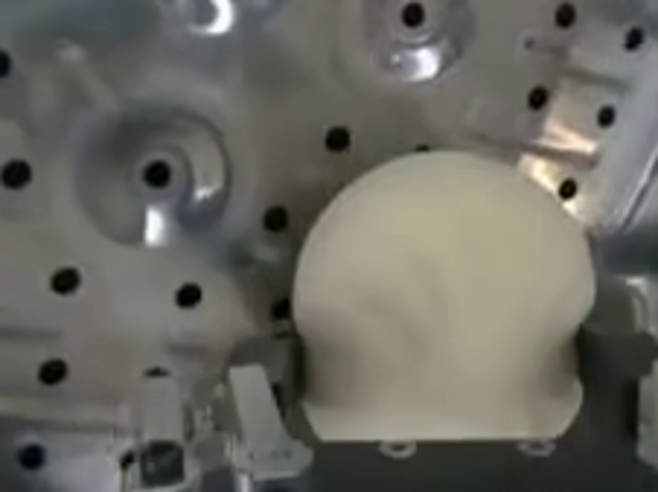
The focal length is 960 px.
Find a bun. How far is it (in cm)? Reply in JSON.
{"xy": [432, 298], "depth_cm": 22.2}
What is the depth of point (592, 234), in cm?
27.1
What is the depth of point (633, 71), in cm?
26.1
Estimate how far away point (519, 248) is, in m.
0.227
